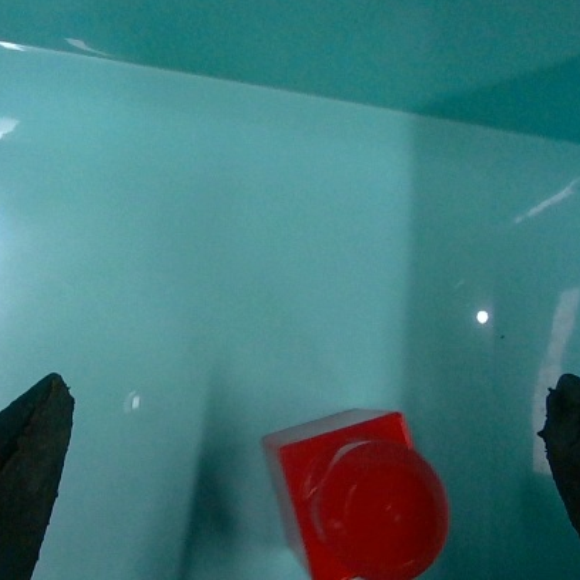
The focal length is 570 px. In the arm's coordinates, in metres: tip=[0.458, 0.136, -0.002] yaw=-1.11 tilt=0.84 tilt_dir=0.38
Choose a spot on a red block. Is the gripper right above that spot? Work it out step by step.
Red block: at (358, 495)
Going straight down, the gripper lands at: (260, 402)
Offset right in the picture ≈ 0.013 m
Offset up in the picture ≈ -0.020 m
Picture right, in the arm's axes = (cos(yaw), sin(yaw)) = (cos(-1.11), sin(-1.11)) = (0.445, -0.896)
Picture up, in the arm's axes = (-sin(yaw), cos(yaw)) = (0.896, 0.445)
Move = offset right * picture right + offset up * picture up = 0.013 * (0.445, -0.896) + (-0.020) * (0.896, 0.445) = (-0.012, -0.021) m
New position = tip + move = (0.458, 0.136) + (-0.012, -0.021) = (0.446, 0.115) m
Distance to move = sqrt((-0.012)^2 + (-0.021)^2) = 0.024 m
Lined up (within 0.02 m)? 0.024 >= 0.02, so no
